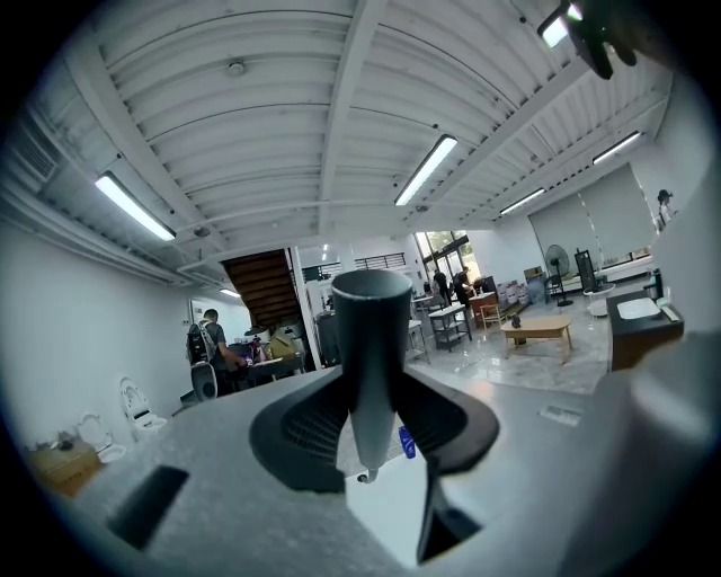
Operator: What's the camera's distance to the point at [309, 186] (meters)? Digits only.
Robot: 1.94
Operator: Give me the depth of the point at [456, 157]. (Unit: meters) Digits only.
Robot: 1.85
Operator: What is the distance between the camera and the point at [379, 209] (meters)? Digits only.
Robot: 2.95
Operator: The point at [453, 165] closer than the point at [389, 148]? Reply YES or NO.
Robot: NO
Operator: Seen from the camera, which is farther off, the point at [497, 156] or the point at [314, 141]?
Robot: point at [497, 156]
